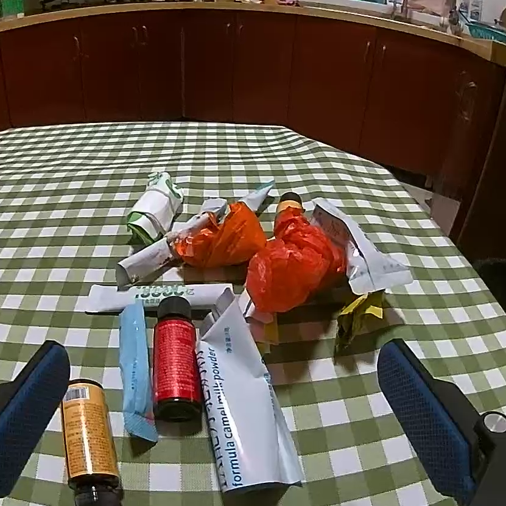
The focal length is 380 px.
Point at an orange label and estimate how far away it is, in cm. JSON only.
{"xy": [90, 452], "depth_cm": 13.7}
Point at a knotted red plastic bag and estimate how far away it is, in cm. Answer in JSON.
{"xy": [296, 262], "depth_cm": 18.4}
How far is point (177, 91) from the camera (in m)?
1.979
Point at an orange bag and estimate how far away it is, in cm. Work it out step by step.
Position in the image: (225, 243)
Edges: (190, 264), (258, 220)
Size in the image = √((258 − 190)² + (264 − 220)²) = 81 px
True size ≈ 5.6 cm
Distance = focal length × true size / size in the image = 380 × 5.6 / 81 = 26.3 cm
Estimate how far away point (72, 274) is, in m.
0.256
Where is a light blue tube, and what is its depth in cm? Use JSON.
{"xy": [134, 353], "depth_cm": 19.7}
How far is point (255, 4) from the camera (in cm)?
156.0
